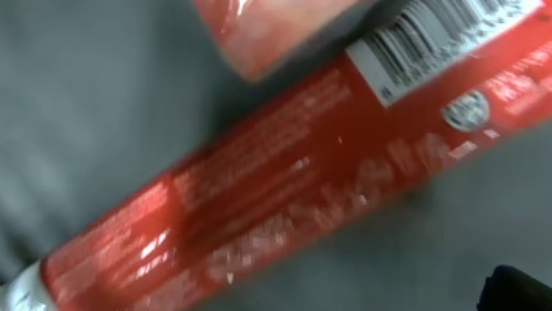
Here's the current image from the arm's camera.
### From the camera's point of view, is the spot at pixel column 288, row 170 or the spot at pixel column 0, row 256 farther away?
the spot at pixel column 0, row 256

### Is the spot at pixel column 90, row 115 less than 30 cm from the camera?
yes

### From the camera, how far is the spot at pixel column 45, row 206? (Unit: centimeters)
~11.9 cm

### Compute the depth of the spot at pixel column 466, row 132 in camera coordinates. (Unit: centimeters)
~10.1 cm

